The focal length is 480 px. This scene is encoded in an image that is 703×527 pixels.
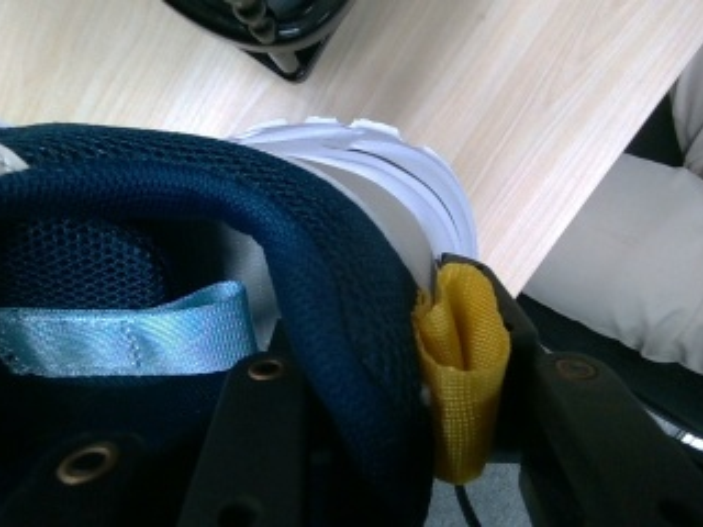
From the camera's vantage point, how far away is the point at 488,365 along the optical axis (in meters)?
0.075

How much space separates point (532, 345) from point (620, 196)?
0.472 m

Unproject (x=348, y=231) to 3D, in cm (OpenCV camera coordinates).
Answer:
(-0.1, -0.5, 7.9)

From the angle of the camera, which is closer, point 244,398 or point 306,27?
point 244,398

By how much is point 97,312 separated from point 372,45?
1.076ft

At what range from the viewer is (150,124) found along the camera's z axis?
0.369 meters

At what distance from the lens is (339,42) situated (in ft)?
1.174

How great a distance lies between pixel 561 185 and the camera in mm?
379

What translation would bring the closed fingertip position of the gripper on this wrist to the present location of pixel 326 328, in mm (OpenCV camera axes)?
(-13, 2, -42)

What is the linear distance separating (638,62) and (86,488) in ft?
1.417

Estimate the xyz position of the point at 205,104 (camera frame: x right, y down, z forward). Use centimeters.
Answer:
(-11.3, -12.3, 36.7)

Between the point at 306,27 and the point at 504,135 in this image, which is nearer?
the point at 306,27

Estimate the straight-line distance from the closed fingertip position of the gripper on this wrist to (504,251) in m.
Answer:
0.300

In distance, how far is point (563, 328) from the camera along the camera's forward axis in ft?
1.796

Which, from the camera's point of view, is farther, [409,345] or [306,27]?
[306,27]

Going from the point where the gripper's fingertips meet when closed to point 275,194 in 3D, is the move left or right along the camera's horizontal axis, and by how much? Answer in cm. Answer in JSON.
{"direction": "left", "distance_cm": 2.1}

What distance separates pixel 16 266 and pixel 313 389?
0.187ft

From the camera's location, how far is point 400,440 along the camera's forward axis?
2.75 inches

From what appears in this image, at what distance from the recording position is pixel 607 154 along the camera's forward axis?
0.374 m

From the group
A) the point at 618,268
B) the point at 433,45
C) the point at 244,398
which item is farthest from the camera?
the point at 618,268

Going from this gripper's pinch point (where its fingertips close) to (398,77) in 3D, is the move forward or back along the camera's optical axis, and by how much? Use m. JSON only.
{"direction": "forward", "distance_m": 0.250}

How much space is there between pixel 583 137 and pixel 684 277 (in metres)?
0.211

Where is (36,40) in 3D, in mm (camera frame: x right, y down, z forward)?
(-238, -168, 356)

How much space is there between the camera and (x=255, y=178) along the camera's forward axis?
0.253 feet

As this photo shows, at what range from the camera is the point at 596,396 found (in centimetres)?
6.7

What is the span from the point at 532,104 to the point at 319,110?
0.164 metres

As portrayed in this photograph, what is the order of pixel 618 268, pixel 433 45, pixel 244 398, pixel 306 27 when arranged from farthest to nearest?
pixel 618 268 → pixel 433 45 → pixel 306 27 → pixel 244 398
